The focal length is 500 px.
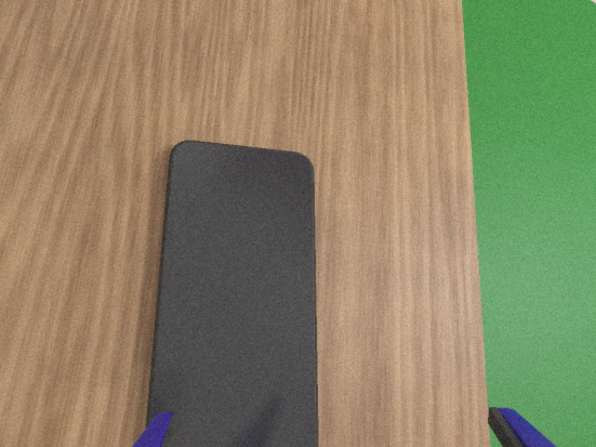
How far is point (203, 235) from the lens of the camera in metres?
0.233

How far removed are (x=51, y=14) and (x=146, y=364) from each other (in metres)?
0.183

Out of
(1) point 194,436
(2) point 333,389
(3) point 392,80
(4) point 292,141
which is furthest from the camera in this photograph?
(3) point 392,80

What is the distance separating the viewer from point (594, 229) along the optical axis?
0.307 meters

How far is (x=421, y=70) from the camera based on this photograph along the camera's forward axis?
12.13 inches

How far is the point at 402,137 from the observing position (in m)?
0.290

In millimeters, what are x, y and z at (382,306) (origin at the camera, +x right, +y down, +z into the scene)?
(42, 42, 255)

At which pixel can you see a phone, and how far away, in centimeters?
[238,310], 22.7 centimeters

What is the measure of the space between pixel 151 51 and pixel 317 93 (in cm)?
9.2

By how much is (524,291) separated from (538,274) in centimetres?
1.5

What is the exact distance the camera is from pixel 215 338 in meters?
0.221

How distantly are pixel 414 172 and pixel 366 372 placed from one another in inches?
4.44

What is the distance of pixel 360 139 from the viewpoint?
0.282 m

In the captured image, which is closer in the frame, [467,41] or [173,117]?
[173,117]

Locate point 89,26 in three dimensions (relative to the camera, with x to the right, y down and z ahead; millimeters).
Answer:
(-109, -103, 258)

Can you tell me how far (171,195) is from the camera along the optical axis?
0.235 metres

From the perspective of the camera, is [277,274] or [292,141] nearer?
[277,274]

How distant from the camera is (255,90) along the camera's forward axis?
10.76 inches
